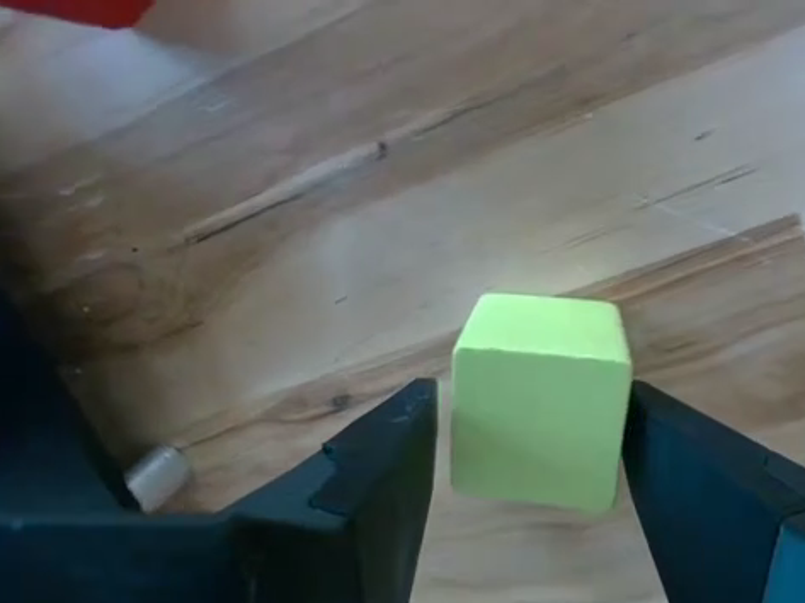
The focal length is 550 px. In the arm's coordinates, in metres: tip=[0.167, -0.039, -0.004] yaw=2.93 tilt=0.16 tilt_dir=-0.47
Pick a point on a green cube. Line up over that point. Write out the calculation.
Green cube: at (540, 399)
Where the gripper would land: (538, 408)
Error right in the picture ≈ 0.001 m
Error up in the picture ≈ 0.010 m
Picture right, in the arm's axes = (cos(yaw), sin(yaw)) = (cos(2.93), sin(2.93)) = (-0.978, 0.210)
Picture up, in the arm's axes = (-sin(yaw), cos(yaw)) = (-0.210, -0.978)
Move = error right × picture right + error up × picture up = 0.001 × (-0.978, 0.210) + 0.010 × (-0.210, -0.978) = (-0.003, -0.010) m
Goal = tip + move = (0.167, -0.039) + (-0.003, -0.010) = (0.164, -0.049) m
Length of the move = √((-0.003)² + (-0.010)²) = 0.010 m
Lined up already (within 0.02 m)? 0.010 < 0.02, so yes
